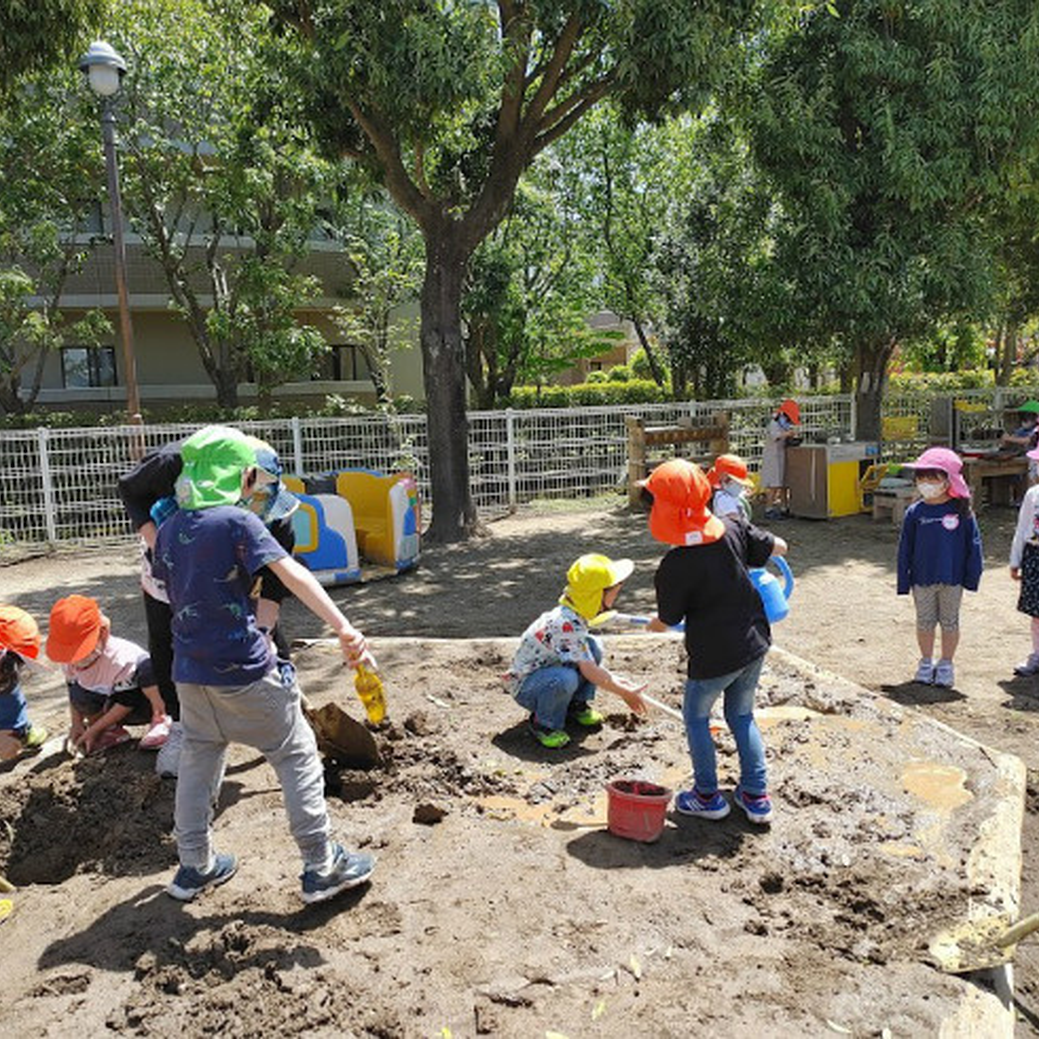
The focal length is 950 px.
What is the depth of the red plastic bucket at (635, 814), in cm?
375.8
